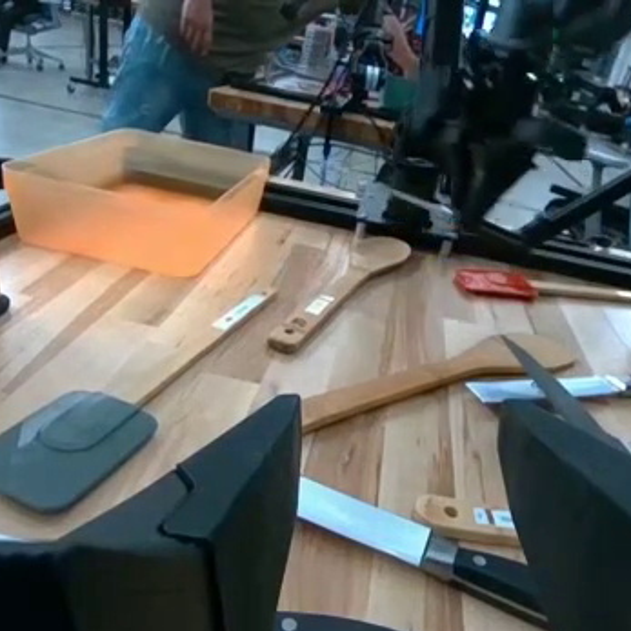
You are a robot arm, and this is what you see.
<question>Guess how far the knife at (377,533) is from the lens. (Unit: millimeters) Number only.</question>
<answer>298</answer>
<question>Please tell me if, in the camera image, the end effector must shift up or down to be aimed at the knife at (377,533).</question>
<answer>down</answer>
